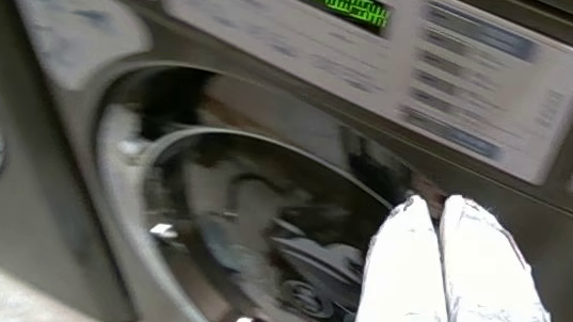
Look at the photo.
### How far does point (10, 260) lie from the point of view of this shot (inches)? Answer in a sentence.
Its depth is about 50.7in.

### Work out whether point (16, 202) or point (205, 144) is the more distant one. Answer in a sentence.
The farther one is point (16, 202).

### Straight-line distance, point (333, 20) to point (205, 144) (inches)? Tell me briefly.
About 9.8in.

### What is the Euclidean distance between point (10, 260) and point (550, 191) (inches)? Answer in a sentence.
My estimate is 43.2in.

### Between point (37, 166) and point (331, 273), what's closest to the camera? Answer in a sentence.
It's point (331, 273).

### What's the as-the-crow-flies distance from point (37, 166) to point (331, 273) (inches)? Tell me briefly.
18.6in

